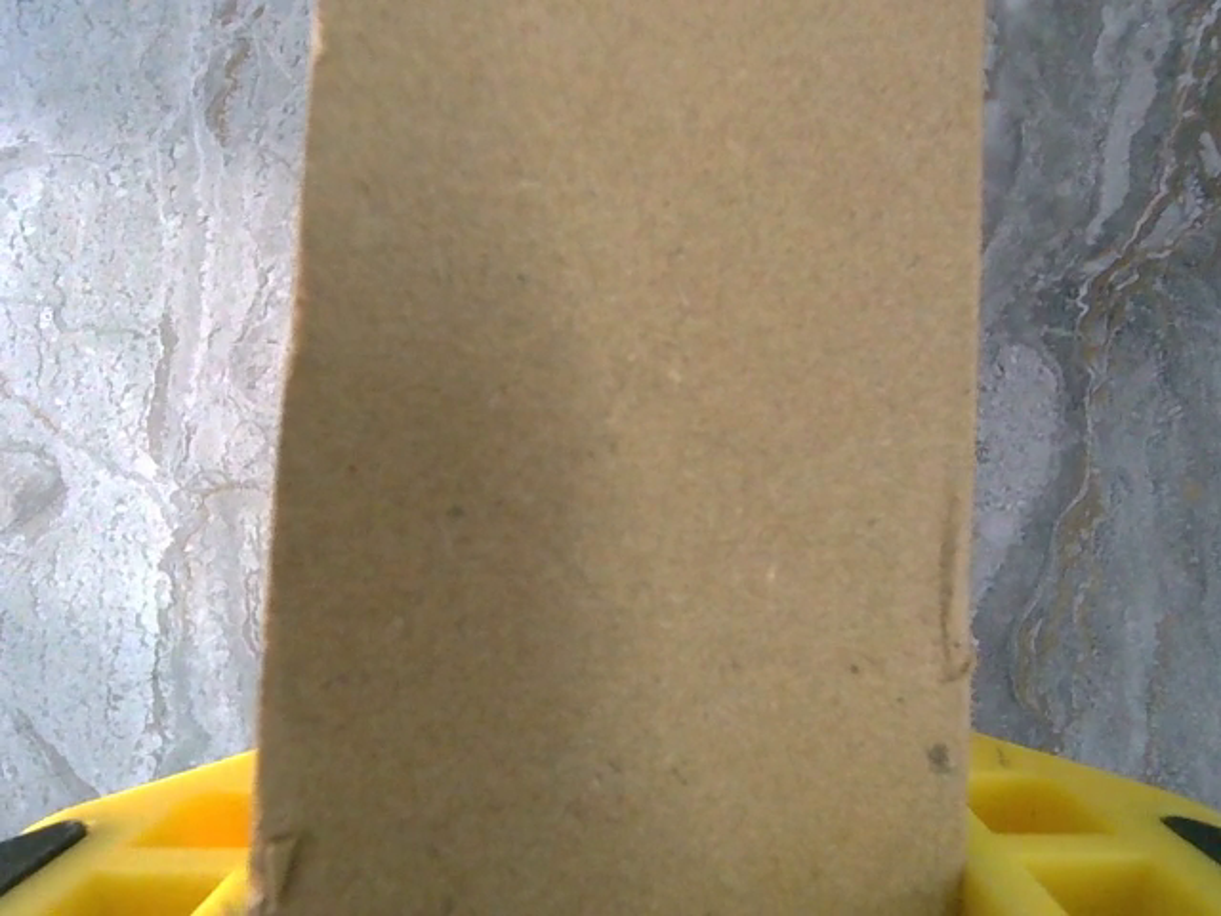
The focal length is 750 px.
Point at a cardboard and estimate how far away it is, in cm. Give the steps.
Location: (620, 647)
Edges: (283, 451), (969, 464)
Size in pixels = √((969 − 283)² + (464 − 451)²) = 686 px
Actual size ≈ 5.1 cm
Distance from the camera = focal length × actual size / size in pixels = 750 × 5.1 / 686 = 5.6 cm
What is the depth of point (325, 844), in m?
0.053
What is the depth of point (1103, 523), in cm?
26.1
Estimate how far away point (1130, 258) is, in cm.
26.5
